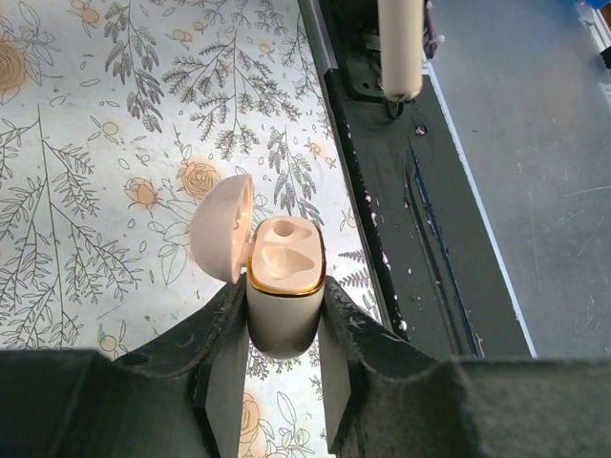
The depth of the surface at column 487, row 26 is 51.0cm.
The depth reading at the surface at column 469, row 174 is 39.2cm.
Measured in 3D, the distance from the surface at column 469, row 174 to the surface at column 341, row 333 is 34.2cm.
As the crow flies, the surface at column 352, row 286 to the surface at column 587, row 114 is 45.8cm.
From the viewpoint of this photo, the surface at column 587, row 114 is 54.4cm away.
